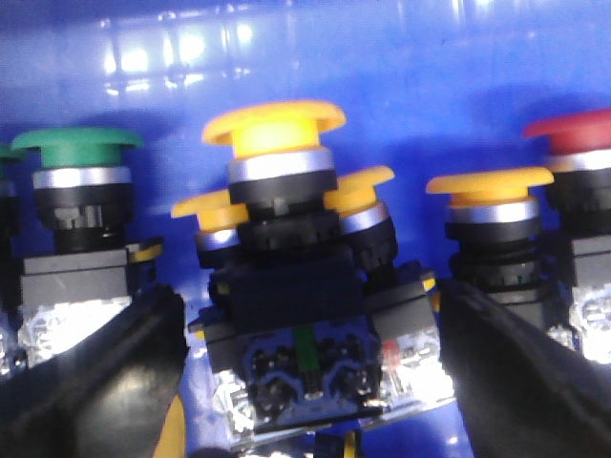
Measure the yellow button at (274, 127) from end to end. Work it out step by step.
Physical size ≈ 3.8 cm
Opposite edges: (202, 137), (344, 118)
Size in pixels = √((344 - 202)² + (137 - 118)²) = 143 px
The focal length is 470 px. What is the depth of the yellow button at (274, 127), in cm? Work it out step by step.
Depth = focal length · physical size / size in pixels = 470 · 3.8 / 143 = 12.5 cm
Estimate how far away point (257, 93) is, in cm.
17.8
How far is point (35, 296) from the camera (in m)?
0.147
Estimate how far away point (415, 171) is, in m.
0.174
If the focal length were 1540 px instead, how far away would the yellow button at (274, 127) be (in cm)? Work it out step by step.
Depth = focal length · physical size / size in pixels = 1540 · 3.8 / 143 = 40.9 cm
